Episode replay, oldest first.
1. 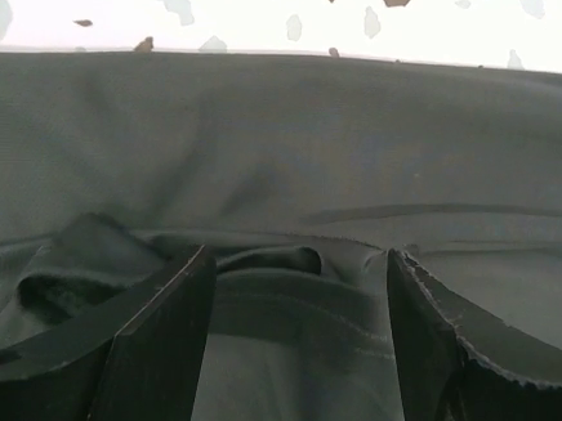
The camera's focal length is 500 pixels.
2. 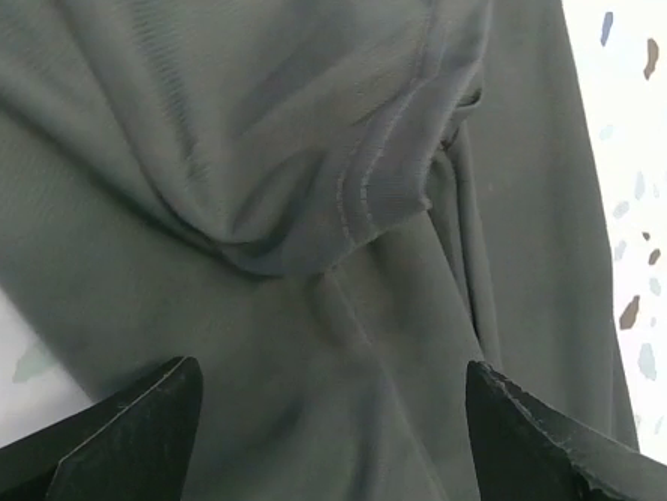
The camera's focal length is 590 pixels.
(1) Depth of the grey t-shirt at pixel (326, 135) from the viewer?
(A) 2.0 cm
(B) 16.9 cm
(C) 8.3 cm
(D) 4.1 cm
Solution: B
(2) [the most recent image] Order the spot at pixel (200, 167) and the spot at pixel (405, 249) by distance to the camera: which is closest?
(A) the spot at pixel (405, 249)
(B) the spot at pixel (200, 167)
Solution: B
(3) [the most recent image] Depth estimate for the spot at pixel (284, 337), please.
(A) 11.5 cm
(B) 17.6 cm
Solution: B
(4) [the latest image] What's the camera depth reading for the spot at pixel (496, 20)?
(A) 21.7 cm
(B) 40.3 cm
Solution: A
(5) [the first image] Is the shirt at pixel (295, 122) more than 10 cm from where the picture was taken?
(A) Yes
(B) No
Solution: A
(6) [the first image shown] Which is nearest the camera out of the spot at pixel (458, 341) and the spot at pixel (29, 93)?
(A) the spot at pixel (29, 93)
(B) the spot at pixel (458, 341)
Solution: B
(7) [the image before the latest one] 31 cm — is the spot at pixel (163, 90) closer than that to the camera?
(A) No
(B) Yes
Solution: B
